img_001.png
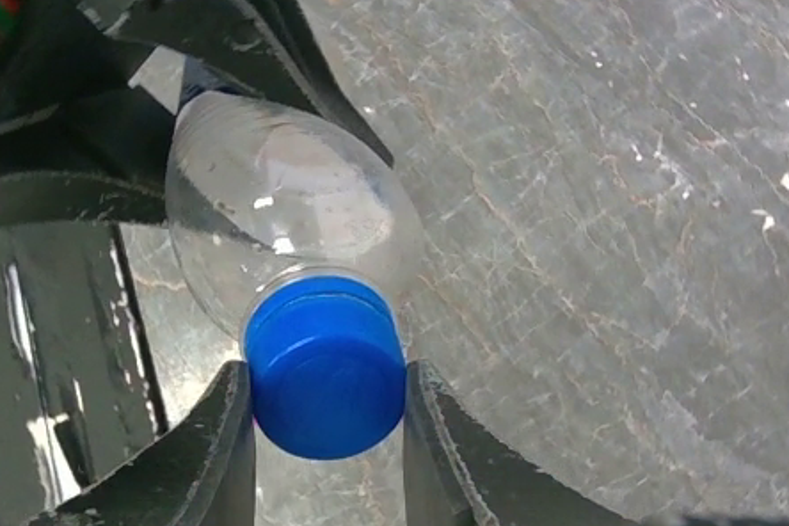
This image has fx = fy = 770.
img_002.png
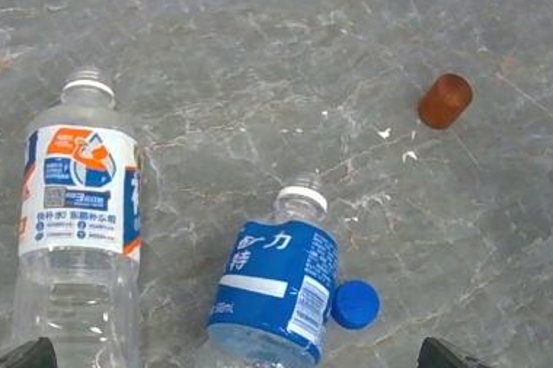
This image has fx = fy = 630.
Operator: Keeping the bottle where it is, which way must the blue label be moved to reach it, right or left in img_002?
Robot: Left
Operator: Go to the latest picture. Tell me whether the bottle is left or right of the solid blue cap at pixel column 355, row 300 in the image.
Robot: Left
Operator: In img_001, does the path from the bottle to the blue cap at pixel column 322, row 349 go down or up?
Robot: Down
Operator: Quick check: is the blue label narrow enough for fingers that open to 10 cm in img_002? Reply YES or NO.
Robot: YES
